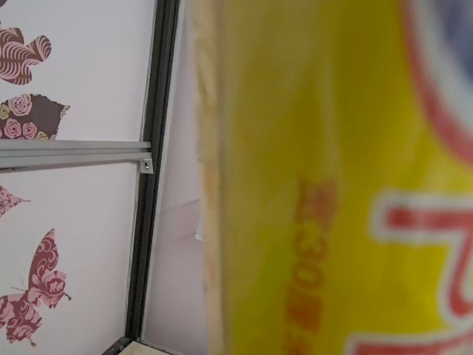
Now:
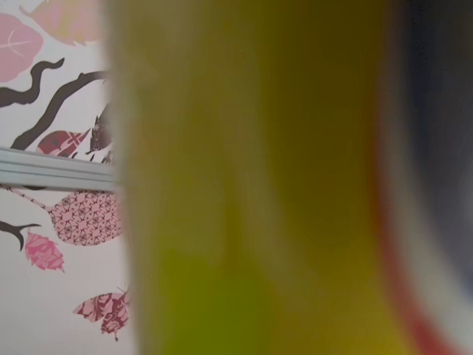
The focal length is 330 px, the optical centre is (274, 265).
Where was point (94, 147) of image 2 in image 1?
out of view
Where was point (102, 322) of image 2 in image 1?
[6, 330]
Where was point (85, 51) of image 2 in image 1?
out of view
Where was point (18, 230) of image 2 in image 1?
out of view
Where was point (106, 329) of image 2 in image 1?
[14, 337]
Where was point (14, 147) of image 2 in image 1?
out of view
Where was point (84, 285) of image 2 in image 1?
out of view
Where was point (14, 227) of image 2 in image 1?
out of view
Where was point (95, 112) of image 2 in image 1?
out of view
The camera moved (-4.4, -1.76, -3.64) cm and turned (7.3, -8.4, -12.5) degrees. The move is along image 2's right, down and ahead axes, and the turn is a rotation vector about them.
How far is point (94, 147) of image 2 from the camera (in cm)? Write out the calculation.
Same point in image 1: out of view, so can't triangulate
Depth by eye ≈ 41.0 cm
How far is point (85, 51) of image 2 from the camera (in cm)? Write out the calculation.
Same point in image 1: out of view, so can't triangulate
Depth by eye ≈ 35.2 cm
